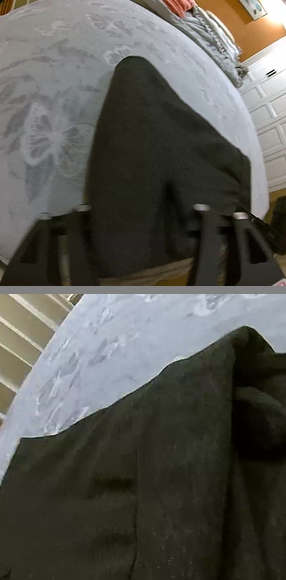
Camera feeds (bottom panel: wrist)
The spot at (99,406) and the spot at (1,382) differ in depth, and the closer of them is the spot at (99,406).
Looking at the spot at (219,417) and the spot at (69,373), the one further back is the spot at (69,373).
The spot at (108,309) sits 59.2 centimetres from the camera.
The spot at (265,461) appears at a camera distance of 11.3 centimetres.
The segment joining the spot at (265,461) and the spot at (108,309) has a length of 56.4 centimetres.
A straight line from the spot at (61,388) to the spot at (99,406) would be 17.8 centimetres long.
